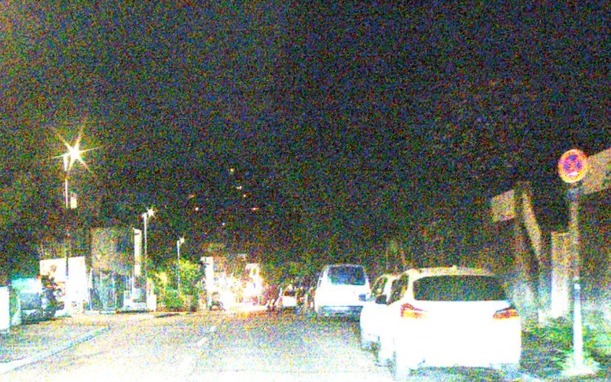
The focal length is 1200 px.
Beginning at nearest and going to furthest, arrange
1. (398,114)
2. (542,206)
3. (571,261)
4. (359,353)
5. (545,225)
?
1. (359,353)
2. (571,261)
3. (545,225)
4. (542,206)
5. (398,114)

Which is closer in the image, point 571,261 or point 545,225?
point 571,261

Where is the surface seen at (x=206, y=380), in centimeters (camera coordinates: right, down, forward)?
(-136, 248, 1637)

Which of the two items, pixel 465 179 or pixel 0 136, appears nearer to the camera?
pixel 0 136

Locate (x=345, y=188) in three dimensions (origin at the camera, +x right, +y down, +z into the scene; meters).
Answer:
(1.67, -0.11, 50.25)

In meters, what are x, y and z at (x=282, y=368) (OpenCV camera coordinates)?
(-0.35, 2.58, 18.21)

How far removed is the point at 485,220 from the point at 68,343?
39.0ft

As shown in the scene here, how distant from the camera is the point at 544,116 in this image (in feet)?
104

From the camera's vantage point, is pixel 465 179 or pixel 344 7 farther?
pixel 344 7

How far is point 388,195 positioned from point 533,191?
1452 centimetres

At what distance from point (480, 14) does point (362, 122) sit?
7786 mm

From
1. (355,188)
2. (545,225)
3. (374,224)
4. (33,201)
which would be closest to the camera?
(545,225)

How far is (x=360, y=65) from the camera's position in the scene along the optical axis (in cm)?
4198

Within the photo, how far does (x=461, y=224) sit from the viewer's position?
33.8 meters

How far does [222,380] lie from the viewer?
16.4 m

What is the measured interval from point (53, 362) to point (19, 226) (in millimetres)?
13675

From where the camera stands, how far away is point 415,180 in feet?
119

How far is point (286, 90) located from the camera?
44.6 meters

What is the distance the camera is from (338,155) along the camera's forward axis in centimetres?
4986

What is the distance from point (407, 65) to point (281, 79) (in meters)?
4.86

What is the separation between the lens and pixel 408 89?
41631 mm

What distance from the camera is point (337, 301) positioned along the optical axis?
3852 centimetres

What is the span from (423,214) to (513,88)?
631 cm
